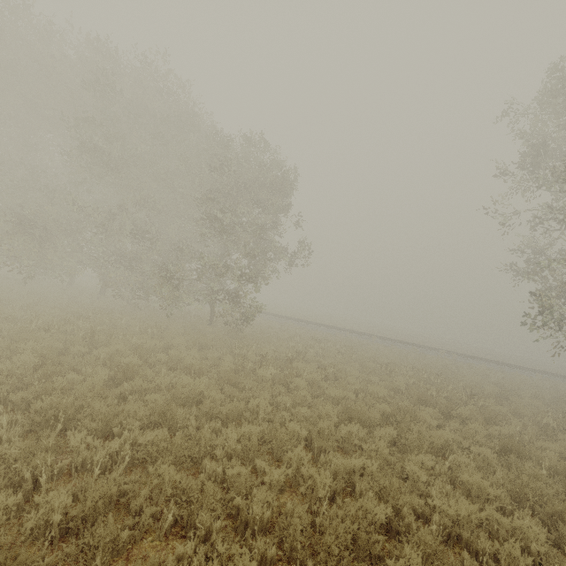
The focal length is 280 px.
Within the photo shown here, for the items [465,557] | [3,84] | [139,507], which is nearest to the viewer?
[139,507]

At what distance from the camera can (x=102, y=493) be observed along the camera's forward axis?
139 inches

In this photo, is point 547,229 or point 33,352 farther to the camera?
point 547,229

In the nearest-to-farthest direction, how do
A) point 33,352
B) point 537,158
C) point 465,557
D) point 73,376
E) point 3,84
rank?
1. point 465,557
2. point 73,376
3. point 33,352
4. point 537,158
5. point 3,84

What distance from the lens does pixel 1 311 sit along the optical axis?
37.4 feet

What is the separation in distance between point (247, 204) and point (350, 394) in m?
10.4

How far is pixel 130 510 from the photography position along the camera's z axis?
3867mm

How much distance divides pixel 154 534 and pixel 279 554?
1659 mm

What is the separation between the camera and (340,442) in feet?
22.3

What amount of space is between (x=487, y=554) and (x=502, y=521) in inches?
30.3

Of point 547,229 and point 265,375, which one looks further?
point 547,229

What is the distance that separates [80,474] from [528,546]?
23.2 feet

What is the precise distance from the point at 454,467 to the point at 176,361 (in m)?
8.50

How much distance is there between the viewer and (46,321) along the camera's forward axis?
11.3 metres

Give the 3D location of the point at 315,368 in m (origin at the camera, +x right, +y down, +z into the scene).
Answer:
(1.42, 3.76, 12.47)

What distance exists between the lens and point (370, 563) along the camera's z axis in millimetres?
3896

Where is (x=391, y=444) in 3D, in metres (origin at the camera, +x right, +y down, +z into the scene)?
(2.78, 4.15, 7.27)

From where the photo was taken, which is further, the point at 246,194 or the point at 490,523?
the point at 246,194

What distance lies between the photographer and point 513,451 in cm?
748

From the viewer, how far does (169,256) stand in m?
17.7

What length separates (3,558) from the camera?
8.13 ft

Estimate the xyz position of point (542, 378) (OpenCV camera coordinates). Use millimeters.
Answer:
(22901, 8388, 24969)

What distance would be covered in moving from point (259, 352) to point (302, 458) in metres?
7.97
